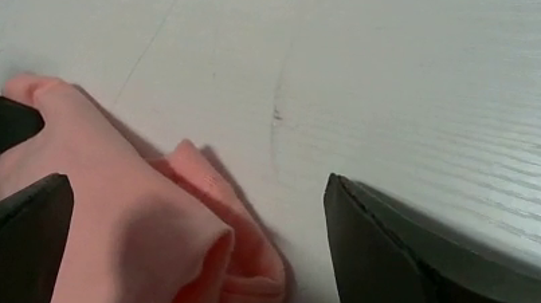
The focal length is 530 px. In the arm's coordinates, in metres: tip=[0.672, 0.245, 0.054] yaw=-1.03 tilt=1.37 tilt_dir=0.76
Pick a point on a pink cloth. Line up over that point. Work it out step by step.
Pink cloth: at (171, 283)
Going straight down, the gripper lands at: (269, 205)
Error right in the picture ≈ -0.013 m
Error up in the picture ≈ -0.025 m
Picture right, in the arm's axes = (cos(yaw), sin(yaw)) = (cos(-1.03), sin(-1.03)) = (0.515, -0.857)
Picture up, in the arm's axes = (-sin(yaw), cos(yaw)) = (0.857, 0.515)
Move = error right × picture right + error up × picture up = -0.013 × (0.515, -0.857) + (-0.025) × (0.857, 0.515) = (-0.028, -0.002) m
Target = tip + move = (0.672, 0.245) + (-0.028, -0.002) = (0.644, 0.243) m
Length of the move = √((-0.028)² + (-0.002)²) = 0.028 m
Lined up to begin with (within 0.02 m)? 0.028 ≥ 0.02, so no
